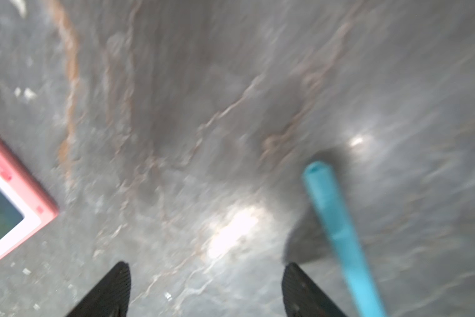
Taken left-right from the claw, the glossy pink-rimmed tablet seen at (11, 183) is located five inches to the left.
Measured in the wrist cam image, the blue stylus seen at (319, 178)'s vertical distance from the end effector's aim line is two inches up.
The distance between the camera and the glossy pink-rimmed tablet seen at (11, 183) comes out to five inches.
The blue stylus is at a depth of three inches.
